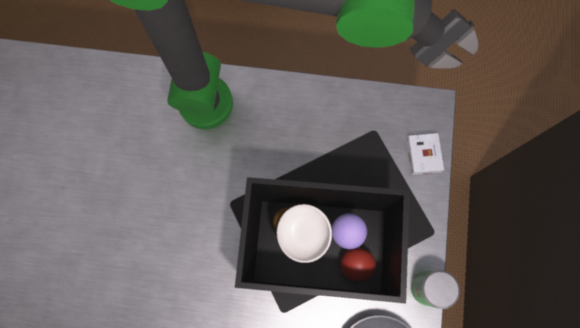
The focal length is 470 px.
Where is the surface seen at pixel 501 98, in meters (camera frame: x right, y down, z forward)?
(0.911, -0.281, 2.023)

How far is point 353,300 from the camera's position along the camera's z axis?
3.372 ft

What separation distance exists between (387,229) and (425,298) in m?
0.161

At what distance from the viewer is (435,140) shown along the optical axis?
3.535 ft

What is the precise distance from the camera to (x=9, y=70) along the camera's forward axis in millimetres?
1184

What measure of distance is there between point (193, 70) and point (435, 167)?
571 millimetres

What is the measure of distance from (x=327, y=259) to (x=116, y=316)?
1.579ft

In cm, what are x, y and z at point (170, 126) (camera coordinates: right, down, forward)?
(-28.8, -9.0, 113.5)

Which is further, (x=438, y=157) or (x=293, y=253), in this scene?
(x=438, y=157)

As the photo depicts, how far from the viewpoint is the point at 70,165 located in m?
1.120

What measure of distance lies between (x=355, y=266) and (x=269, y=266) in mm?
198

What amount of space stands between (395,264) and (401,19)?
47.7cm

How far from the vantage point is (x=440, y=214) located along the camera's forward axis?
106.5cm

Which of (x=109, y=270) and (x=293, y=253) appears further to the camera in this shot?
(x=109, y=270)

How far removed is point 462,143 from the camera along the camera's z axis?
198.1 centimetres

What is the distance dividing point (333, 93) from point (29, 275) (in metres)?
0.817

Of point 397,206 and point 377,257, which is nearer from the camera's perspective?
point 397,206

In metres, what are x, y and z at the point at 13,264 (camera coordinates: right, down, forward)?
(-0.629, 0.229, 1.069)

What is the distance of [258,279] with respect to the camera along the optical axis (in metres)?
1.041

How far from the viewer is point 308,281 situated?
40.81 inches

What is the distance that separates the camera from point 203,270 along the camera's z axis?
3.455 ft
